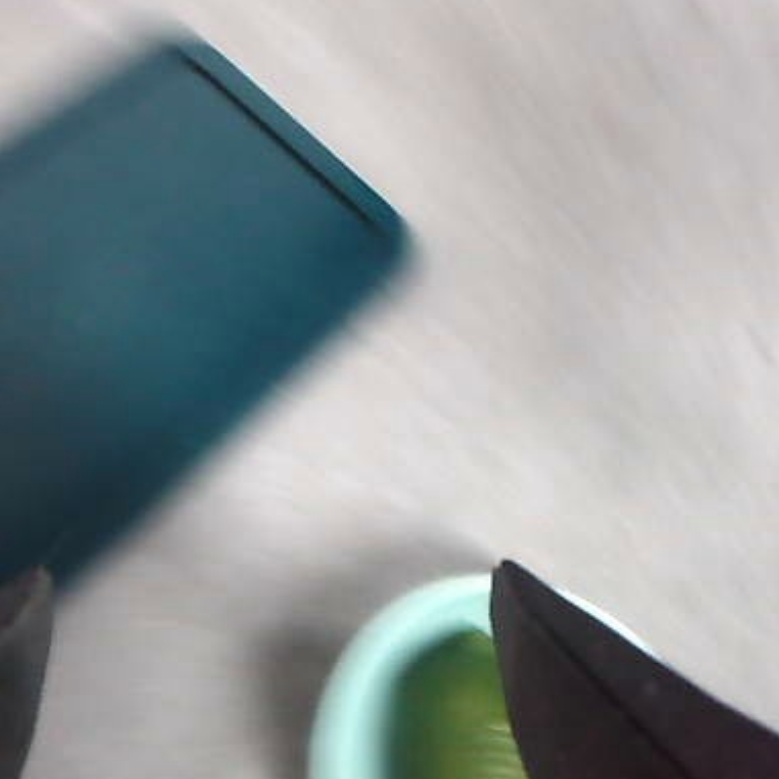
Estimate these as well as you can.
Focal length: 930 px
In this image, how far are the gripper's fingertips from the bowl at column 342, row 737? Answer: About 21.8 centimeters.
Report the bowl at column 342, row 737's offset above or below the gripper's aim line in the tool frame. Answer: Down 15.8 centimeters.
